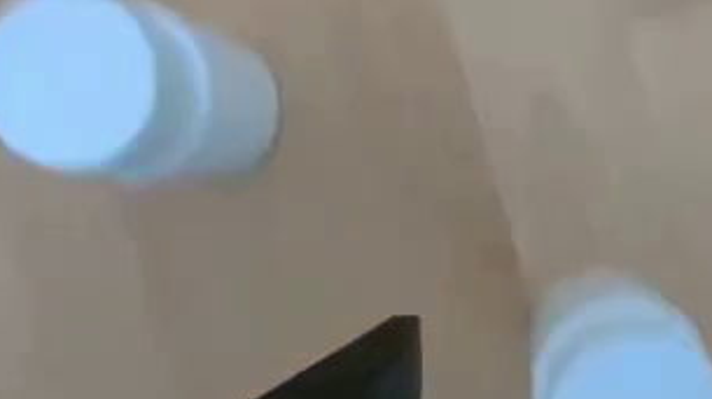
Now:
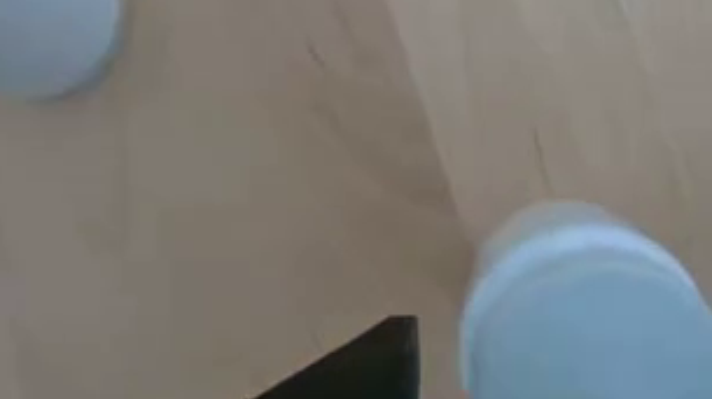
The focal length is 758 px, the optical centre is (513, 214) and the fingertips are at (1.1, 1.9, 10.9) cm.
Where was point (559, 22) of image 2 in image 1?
[602, 135]
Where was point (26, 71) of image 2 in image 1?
[219, 167]
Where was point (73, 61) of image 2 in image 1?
[242, 155]
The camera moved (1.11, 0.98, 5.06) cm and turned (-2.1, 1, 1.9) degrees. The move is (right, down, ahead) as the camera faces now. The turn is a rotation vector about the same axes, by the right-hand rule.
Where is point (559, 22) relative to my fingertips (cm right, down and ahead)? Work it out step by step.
Match in image 1: (602, 135)
Lens distortion: small
Without the rotation = (602, 135) rotated by (2.1, -1, -1.9) degrees = (586, 104)
Parallax in y = 104 - 22 = 82 px
Pixels from centre = 104 - 214 = -110 px
Depth = (focal length × move down - pixels from centre × move ahead) / parallax = (758 × 0.98 - (-110) × 5.06) / 82 = (742.84 - (-556.6)) / 82 = 1299.44 / 82 = 15.8 cm
Right of the camera = (x - centre x) × depth / focal length = (559 - 513) × 15.8 / 758 = 1.0 cm
Down from the camera = (y - centre y) × depth / focal length = (22 - 214) × 15.8 / 758 = -4.0 cm
Offset = (right, down, depth) - fingertips = (1.0, -4.0, 15.8) - (1.1, 1.9, 10.9) = (-0.1, -5.9, 4.9) cm
Between the fingers? no
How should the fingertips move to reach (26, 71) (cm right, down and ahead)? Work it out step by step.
Match in image 1: (219, 167)
Lens distortion: small
Without the rotation = (219, 167) rotated by (2.1, -1, -1.9) degrees = (201, 149)
Parallax in x = 201 - 26 = 175 px
Pixels from centre = 201 - 513 = -312 px
Depth = (focal length × move right - pixels from centre × move ahead) / parallax = (758 × 1.11 - (-312) × 5.06) / 175 = (841.38 - (-1578.72)) / 175 = 2420.1 / 175 = 13.8 cm
Right of the camera = (x - centre x) × depth / focal length = (26 - 513) × 13.8 / 758 = -8.9 cm
Down from the camera = (y - centre y) × depth / focal length = (71 - 214) × 13.8 / 758 = -2.6 cm
Offset = (right, down, depth) - fingertips = (-8.9, -2.6, 13.8) - (1.1, 1.9, 10.9) = (-10.0, -4.5, 2.9) cm
Between the fingers? no
